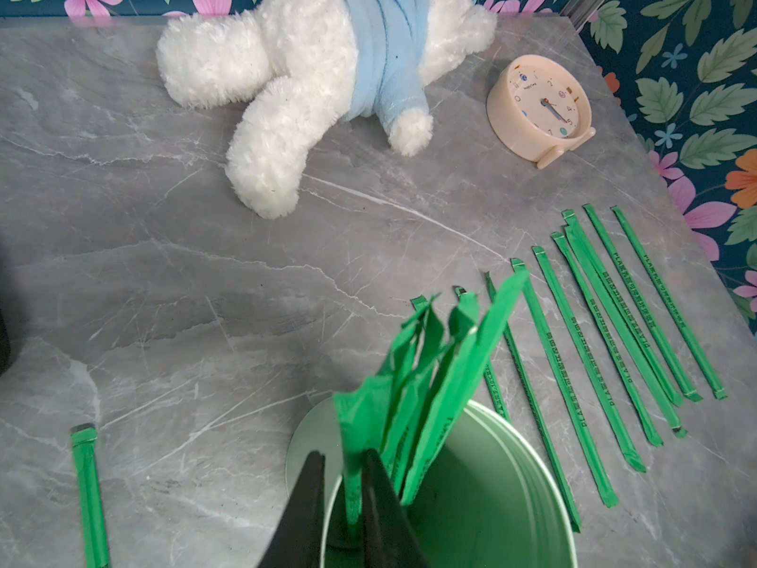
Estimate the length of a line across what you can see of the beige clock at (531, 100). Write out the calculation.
Real span ≈ 12.1 cm
Edges: (507, 67), (568, 150)
Apparent span = √((568 - 507)² + (150 - 67)²) = 103 px
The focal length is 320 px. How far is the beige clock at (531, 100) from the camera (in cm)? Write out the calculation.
Depth = focal length × real span / apparent span = 320 × 12.1 / 103 = 37.6 cm
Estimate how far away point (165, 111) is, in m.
0.31
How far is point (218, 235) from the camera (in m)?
0.28
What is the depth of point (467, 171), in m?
0.38
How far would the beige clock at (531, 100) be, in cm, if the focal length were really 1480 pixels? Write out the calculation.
Depth = focal length × real span / apparent span = 1480 × 12.1 / 103 = 173.9 cm
